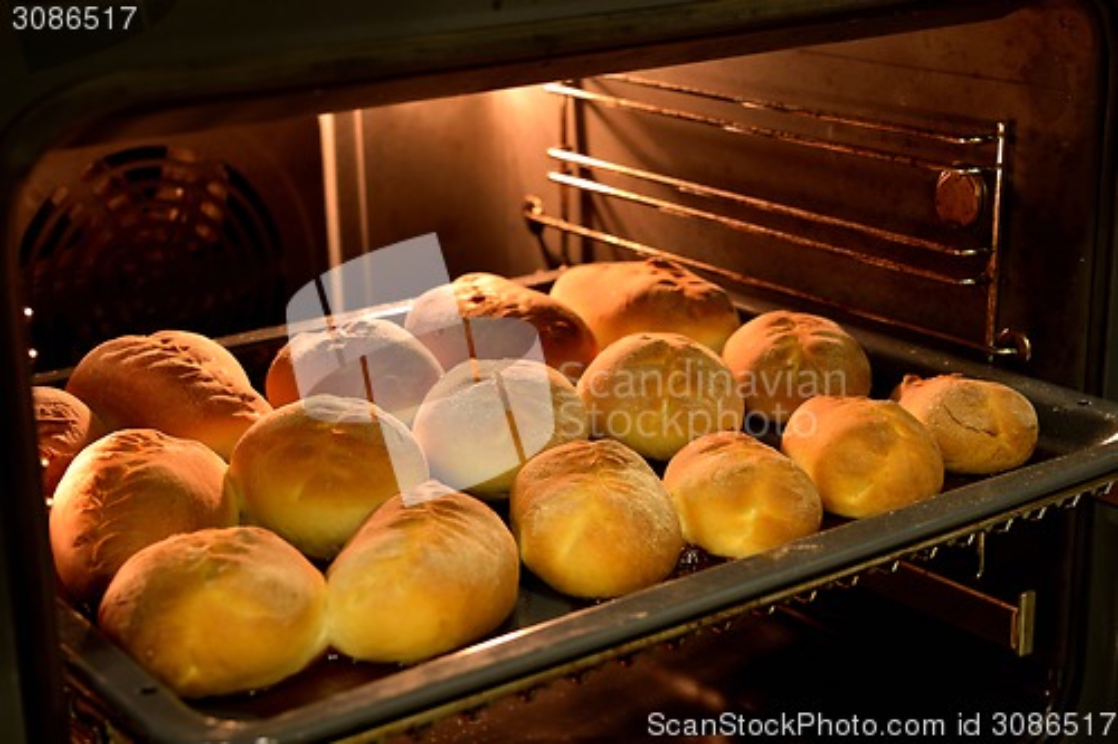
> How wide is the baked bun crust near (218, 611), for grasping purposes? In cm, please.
Around 9.1 cm, I'd say.
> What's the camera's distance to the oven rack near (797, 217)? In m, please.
The camera is 1.373 m from the oven rack near (797, 217).
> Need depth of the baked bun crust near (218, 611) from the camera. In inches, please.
That's 41.1 in.
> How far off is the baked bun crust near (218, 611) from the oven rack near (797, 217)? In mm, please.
That's roughly 458 mm.
